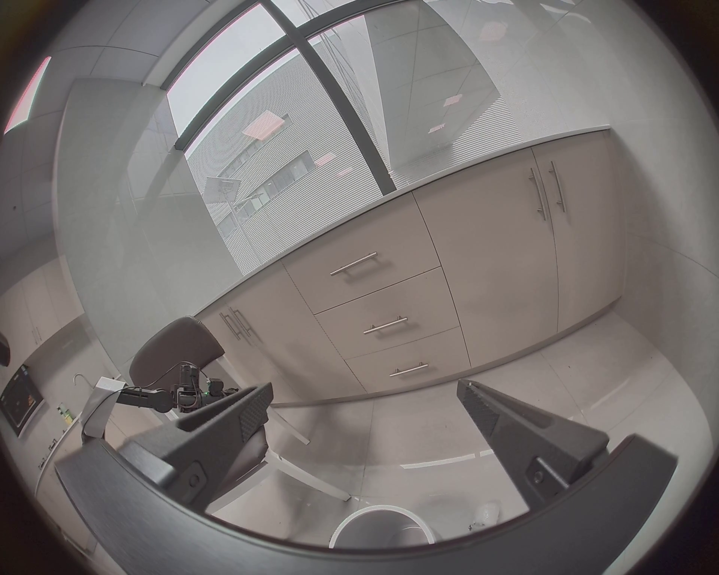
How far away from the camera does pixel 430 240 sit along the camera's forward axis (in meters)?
0.50

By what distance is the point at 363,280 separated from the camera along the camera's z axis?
58.2 cm

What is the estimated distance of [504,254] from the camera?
0.47m

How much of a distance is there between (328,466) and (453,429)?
1.757 ft

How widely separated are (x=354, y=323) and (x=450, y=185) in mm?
503

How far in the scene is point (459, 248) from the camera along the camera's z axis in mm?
489

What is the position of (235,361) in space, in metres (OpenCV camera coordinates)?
(-0.672, 0.397, 0.902)

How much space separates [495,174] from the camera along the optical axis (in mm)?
390

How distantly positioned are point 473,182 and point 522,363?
741mm

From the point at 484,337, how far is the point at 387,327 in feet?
1.12

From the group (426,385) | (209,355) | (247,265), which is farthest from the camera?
(247,265)

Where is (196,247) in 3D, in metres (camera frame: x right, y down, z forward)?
(-1.077, -0.267, 1.025)

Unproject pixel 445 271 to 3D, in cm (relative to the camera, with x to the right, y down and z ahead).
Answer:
(24.3, -4.7, 52.4)

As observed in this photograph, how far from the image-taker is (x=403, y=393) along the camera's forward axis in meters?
0.85

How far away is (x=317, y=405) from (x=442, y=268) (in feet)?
3.30

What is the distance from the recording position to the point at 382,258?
542mm

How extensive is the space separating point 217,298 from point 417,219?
834mm

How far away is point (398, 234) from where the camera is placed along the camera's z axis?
1.662 ft

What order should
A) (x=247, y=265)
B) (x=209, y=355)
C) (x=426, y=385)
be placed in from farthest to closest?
(x=247, y=265) → (x=426, y=385) → (x=209, y=355)

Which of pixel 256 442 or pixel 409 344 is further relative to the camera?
pixel 409 344

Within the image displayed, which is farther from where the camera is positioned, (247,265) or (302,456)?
(247,265)

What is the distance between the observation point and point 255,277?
2.137ft

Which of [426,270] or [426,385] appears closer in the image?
[426,270]
